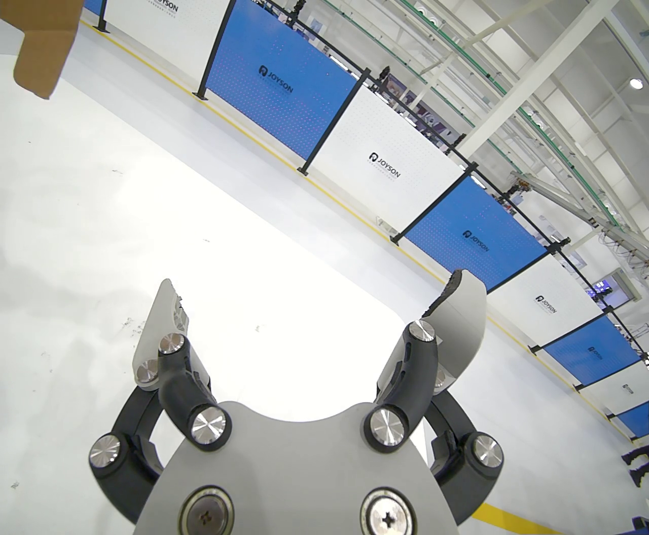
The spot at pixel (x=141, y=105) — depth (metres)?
1.907

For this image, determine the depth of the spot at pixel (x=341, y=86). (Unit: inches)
88.6

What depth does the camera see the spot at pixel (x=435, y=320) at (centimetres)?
8.3

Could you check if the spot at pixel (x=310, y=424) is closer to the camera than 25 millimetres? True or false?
false

